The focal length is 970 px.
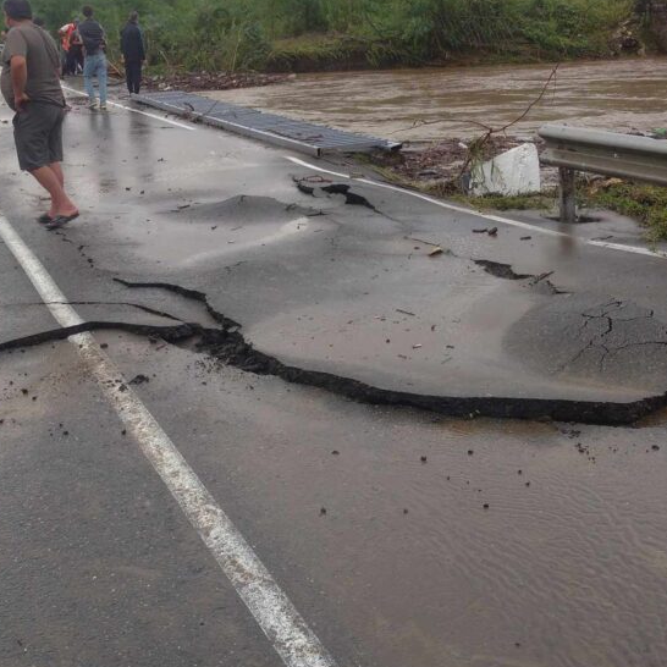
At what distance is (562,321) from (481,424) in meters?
1.40

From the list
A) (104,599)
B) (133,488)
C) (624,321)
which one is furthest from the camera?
(624,321)

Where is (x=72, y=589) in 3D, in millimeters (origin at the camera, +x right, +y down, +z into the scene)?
(-921, 905, 3477)

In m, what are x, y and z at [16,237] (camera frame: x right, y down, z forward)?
(-2.88, -0.87, 8.93)

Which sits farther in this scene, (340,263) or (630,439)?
(340,263)

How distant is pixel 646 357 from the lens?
16.8 feet

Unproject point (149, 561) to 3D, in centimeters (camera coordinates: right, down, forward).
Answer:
(-68, 84, 363)

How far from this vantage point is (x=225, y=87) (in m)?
29.2

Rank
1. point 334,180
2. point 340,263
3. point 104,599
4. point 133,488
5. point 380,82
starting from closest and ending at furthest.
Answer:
point 104,599
point 133,488
point 340,263
point 334,180
point 380,82

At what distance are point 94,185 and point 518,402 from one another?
821 centimetres

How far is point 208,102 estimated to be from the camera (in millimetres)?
21579

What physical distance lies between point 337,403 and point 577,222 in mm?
4563

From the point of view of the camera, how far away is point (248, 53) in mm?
33331

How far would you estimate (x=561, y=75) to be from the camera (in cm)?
3025

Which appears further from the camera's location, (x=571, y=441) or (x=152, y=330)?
(x=152, y=330)

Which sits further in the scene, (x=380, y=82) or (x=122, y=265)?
(x=380, y=82)

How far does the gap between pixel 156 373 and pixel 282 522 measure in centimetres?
188

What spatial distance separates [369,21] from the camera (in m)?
35.8

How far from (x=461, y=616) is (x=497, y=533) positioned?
1.80 feet

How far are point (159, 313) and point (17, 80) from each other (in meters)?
3.75

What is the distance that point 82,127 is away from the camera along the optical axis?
57.6 ft

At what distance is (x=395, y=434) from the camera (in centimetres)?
457

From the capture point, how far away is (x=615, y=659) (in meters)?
2.96
